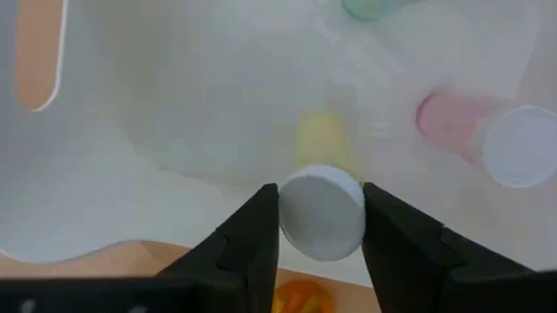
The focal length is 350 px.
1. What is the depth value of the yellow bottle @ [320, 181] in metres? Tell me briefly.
Maybe 0.093 m.
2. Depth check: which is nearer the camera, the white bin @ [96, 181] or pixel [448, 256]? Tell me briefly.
pixel [448, 256]
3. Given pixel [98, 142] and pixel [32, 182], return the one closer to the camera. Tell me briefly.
Pretty sure it's pixel [32, 182].
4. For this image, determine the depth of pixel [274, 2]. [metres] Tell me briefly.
0.155 m.
